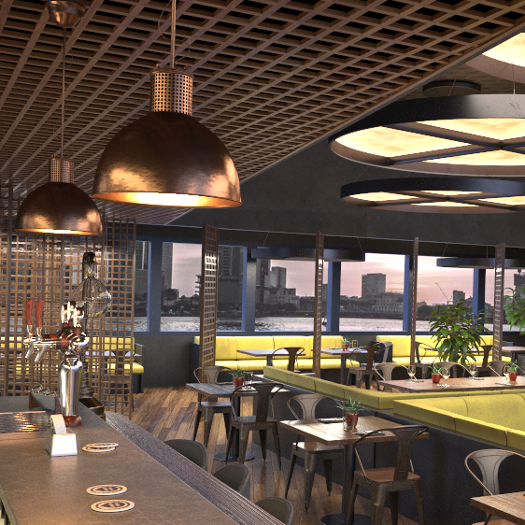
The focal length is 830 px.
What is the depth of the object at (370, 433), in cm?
639.0
